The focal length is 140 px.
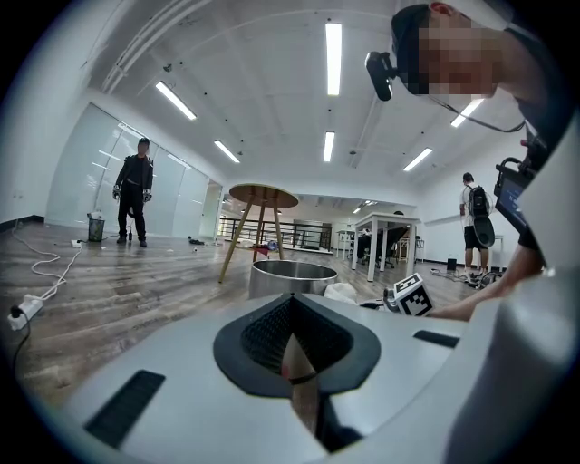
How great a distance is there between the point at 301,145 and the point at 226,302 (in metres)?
4.985

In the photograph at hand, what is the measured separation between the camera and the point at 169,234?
3.257m

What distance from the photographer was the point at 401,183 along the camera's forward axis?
4.416 metres

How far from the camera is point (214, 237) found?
5336 mm

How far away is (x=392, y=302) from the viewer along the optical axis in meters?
0.226

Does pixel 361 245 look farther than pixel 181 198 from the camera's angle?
No

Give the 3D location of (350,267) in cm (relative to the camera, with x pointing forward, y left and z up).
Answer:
(219.6, -103.0, -65.5)

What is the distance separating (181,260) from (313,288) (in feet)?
5.041

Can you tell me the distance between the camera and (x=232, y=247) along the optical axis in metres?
0.978

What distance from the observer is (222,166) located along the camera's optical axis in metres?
5.123

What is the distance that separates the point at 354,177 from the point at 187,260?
5520mm

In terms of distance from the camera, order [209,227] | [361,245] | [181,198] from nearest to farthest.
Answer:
[361,245]
[181,198]
[209,227]

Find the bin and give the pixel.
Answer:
(293, 275)

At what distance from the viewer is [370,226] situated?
180.1 cm

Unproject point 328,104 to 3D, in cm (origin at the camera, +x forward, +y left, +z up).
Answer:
(255.2, -92.2, 302.1)

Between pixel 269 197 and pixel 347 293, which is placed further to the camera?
pixel 269 197

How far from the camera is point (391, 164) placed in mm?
4051

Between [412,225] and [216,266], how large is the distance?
2216 millimetres
